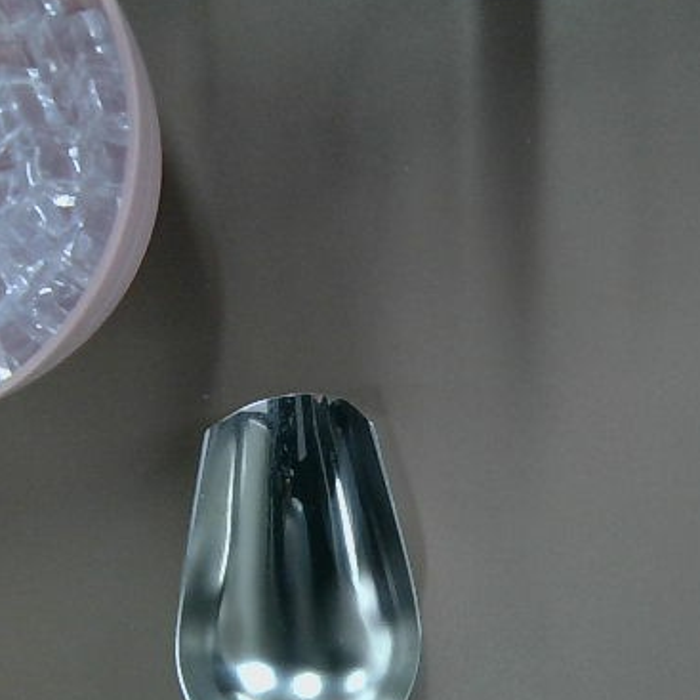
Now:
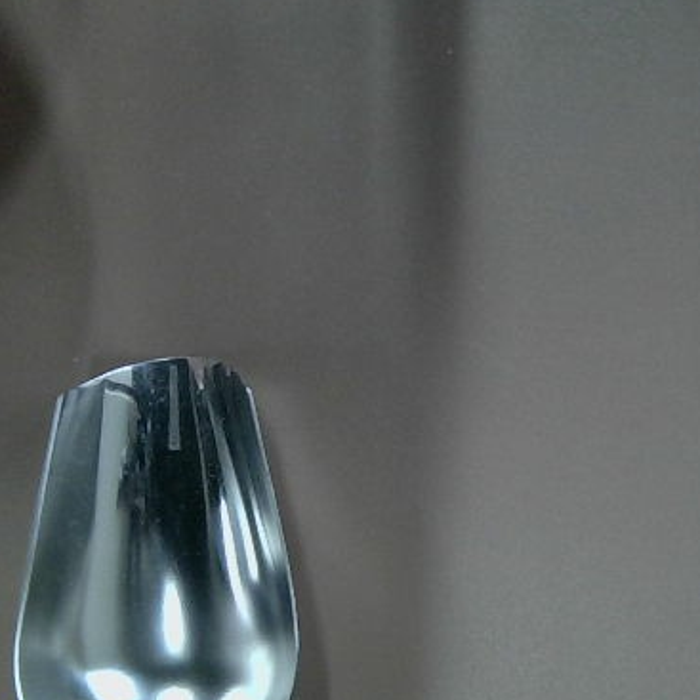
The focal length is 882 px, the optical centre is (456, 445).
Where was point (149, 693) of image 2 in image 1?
[285, 678]
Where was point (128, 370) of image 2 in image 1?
[262, 404]
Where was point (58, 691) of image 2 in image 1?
[210, 679]
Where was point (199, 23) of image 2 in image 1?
[317, 114]
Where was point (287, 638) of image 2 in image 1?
[408, 625]
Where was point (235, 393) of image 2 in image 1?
[356, 424]
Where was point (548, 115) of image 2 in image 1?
[610, 193]
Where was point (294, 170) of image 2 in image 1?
[398, 237]
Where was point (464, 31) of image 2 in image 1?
[540, 124]
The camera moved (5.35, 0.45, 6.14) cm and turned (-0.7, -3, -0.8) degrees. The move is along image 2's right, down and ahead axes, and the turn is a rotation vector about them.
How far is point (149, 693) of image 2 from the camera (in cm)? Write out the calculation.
Match in image 1: (285, 678)
Lens distortion: small
With the camera's turn undone = (285, 678) rotated by (0.7, 3, 0.8) degrees = (330, 662)
Disparity in x = 330 − 149 = 181 px
Pixels from centre = 330 − 456 = -126 px
Depth = (focal length × move right − pixels from centre × move ahead) / disparity = (882 × 5.35 − (-126) × 6.14) / 181 = (4718.7 − (-773.64)) / 181 = 5492.34 / 181 = 30.3 cm
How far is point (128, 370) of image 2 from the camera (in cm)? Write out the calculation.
Match in image 1: (262, 404)
Lens distortion: small
With the camera's turn undone = (262, 404) rotated by (0.7, 3, 0.8) degrees = (310, 391)
Disparity in x = 310 − 128 = 182 px
Pixels from centre = 310 − 456 = -146 px
Depth = (focal length × move right − pixels from centre × move ahead) / disparity = (882 × 5.35 − (-146) × 6.14) / 182 = (4718.7 − (-896.44)) / 182 = 5615.14 / 182 = 30.9 cm
